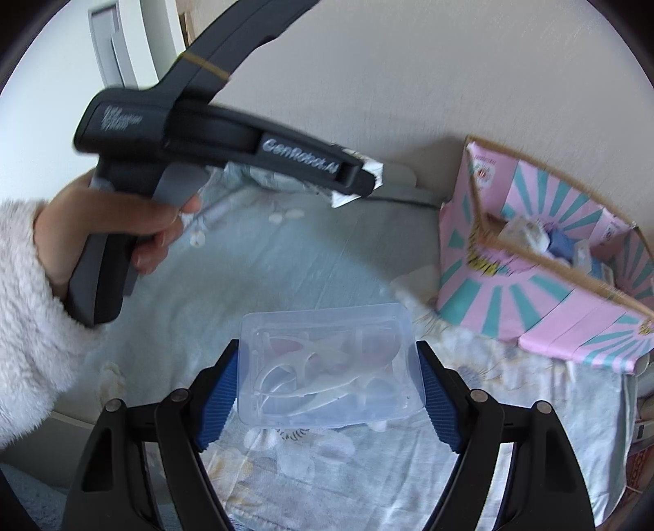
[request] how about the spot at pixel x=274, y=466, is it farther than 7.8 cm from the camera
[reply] yes
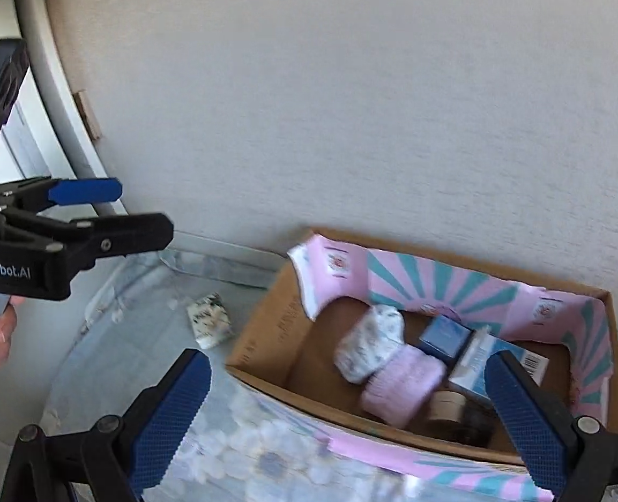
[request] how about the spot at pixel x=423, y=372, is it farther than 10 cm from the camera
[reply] yes
